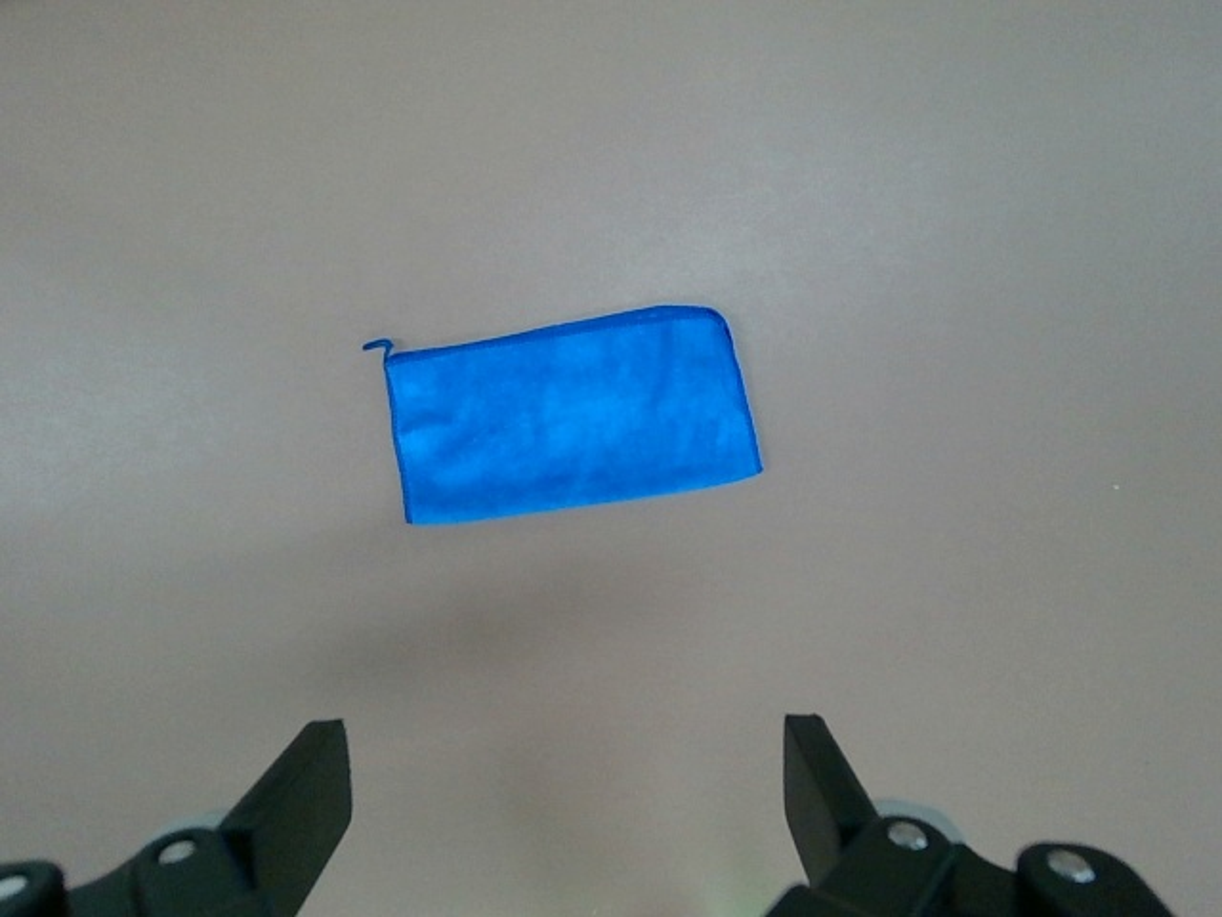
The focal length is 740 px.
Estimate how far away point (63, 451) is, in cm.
62.7
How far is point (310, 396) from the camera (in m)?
0.62
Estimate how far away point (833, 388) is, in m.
0.60
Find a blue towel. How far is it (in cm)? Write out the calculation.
Location: (621, 405)
Edges: (394, 434), (744, 387)
Apparent span = √((744 - 394)² + (434 - 387)²) = 353 px
Real span ≈ 29.3 cm
Distance from the camera = focal length · real span / apparent span = 740 · 29.3 / 353 = 61.4 cm
